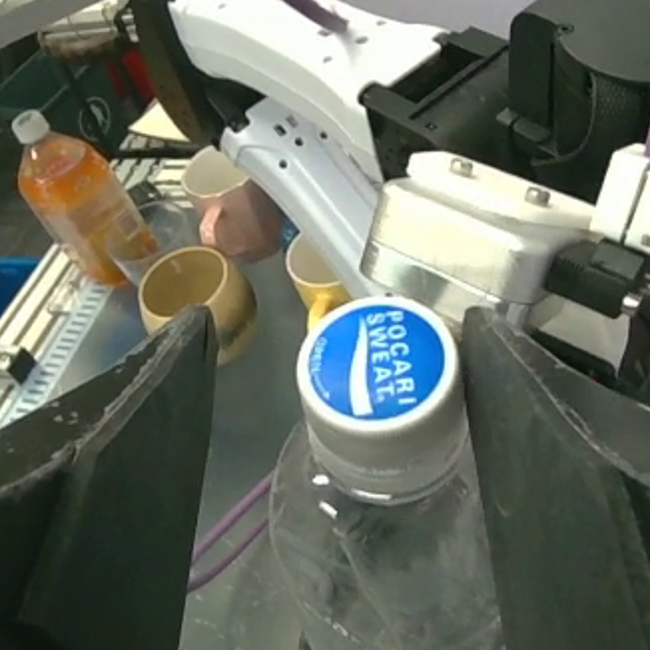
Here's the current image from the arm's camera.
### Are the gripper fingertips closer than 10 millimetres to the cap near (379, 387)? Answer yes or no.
No

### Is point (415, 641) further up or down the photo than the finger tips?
Down

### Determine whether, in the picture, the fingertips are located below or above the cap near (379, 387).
Above

